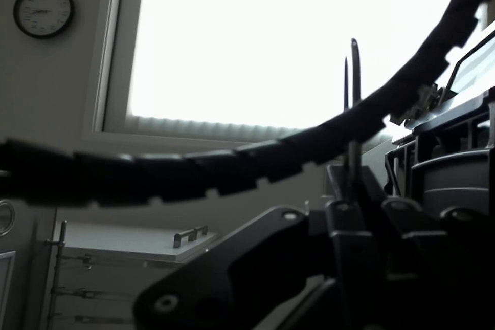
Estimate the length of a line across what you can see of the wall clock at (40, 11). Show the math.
Physical size ~ 25.2 cm
Edges: (14, 11), (74, 11)
Size in the image = 74 - 14 = 60 px
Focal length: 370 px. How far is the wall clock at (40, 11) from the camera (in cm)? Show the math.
Depth = focal length * physical size / size in the image = 370 * 25.2 / 60 = 155.4 cm
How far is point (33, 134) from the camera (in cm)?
158.7
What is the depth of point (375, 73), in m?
1.761
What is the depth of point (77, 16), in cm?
165.5
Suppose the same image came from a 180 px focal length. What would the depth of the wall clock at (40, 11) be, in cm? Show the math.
Depth = focal length * physical size / size in the image = 180 * 25.2 / 60 = 75.6 cm
